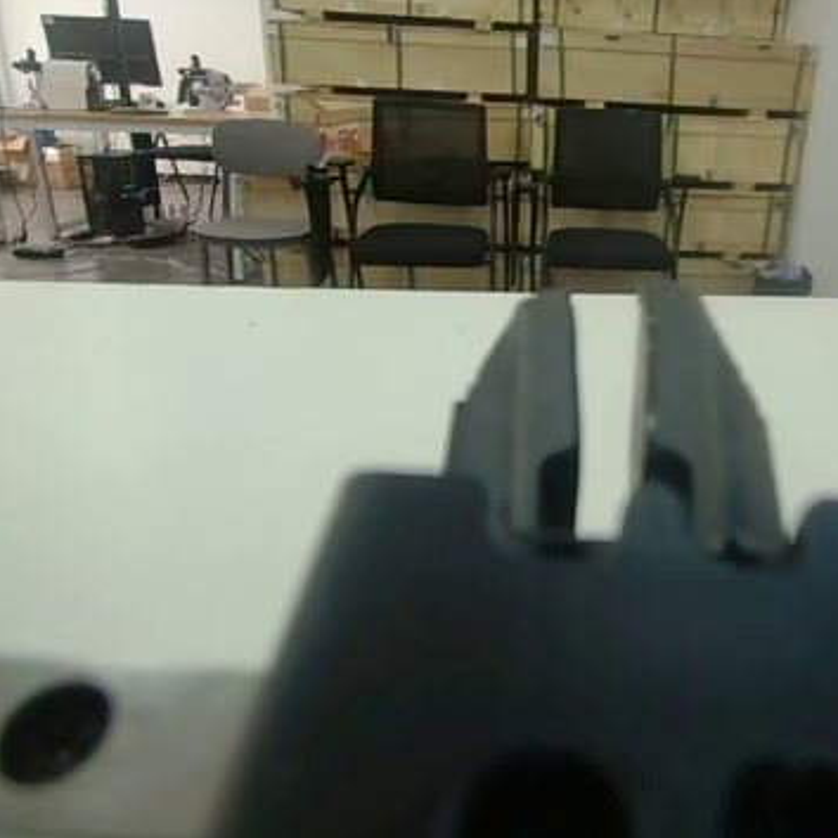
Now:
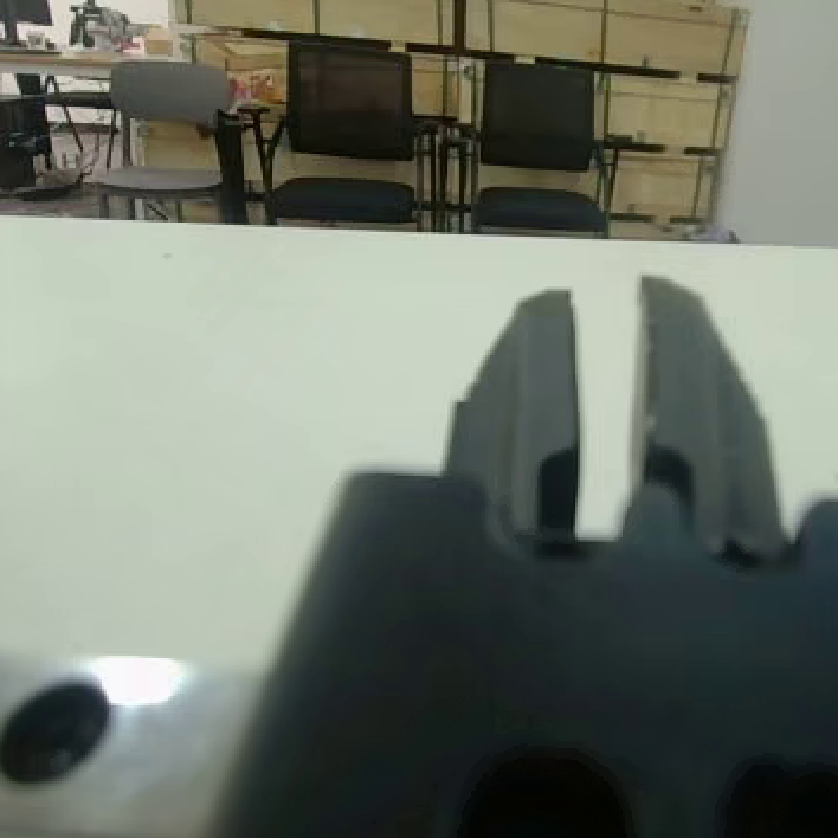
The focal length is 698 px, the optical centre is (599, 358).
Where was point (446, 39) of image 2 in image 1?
[519, 88]
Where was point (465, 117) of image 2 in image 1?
[537, 162]
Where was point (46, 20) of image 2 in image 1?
[156, 81]
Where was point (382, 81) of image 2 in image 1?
[459, 131]
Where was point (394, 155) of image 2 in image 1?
[469, 200]
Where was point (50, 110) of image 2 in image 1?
[160, 163]
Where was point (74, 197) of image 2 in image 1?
[179, 244]
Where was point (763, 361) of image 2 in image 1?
[822, 432]
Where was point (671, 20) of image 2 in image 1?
[739, 60]
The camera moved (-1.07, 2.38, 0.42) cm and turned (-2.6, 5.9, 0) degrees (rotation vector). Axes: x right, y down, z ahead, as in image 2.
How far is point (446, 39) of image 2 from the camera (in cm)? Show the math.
Match in image 1: (519, 88)
Lens distortion: small
Without the rotation = (519, 88) rotated by (2.6, -5.9, 0) degrees = (443, 46)
Shift in y = 46 - 39 = 7 px, too small to triangulate
Depth ≈ 239.0 cm
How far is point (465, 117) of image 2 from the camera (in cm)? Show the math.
Match in image 1: (537, 162)
Lens distortion: small
Without the rotation = (537, 162) rotated by (2.6, -5.9, 0) degrees = (462, 124)
Shift in y = 124 - 117 = 7 px, too small to triangulate
Depth ≈ 241.4 cm
